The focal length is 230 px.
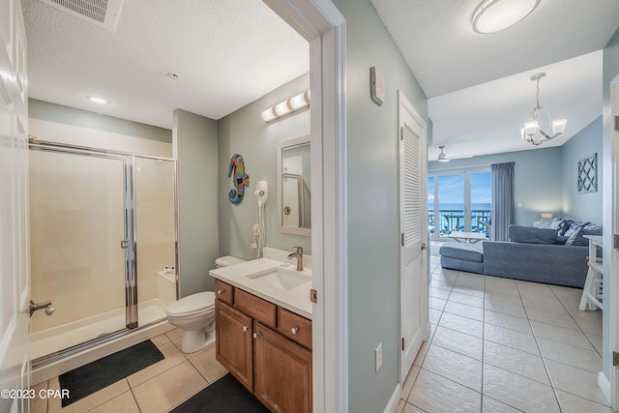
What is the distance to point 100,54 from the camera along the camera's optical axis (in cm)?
163

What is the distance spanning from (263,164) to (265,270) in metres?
1.06

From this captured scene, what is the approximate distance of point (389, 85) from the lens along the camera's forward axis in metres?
1.38

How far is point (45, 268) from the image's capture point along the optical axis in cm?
224

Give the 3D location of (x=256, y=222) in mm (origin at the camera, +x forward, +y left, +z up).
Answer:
(2373, 549, -171)

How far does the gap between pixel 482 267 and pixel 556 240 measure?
1.05 metres

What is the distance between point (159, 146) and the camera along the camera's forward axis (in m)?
3.11

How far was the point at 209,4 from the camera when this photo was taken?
1267 mm

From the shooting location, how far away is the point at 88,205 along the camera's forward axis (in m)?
2.42

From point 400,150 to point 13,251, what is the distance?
1.77 meters

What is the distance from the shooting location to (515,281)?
360cm

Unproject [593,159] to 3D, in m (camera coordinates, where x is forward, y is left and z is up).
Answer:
(3.91, -4.87, 0.81)

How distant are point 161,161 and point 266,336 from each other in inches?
88.8

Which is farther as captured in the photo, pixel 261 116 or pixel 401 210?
pixel 261 116

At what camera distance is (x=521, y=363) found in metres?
1.81

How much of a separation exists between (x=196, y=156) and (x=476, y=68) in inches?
110

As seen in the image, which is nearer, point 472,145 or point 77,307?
point 77,307

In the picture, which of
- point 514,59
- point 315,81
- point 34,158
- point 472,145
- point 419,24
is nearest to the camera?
point 315,81

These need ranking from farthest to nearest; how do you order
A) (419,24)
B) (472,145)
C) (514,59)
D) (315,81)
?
(472,145) → (514,59) → (419,24) → (315,81)

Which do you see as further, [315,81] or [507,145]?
[507,145]

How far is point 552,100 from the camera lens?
295cm

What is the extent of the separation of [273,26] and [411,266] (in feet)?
6.33

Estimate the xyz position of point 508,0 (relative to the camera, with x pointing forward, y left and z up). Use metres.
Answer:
(1.10, -0.96, 0.99)
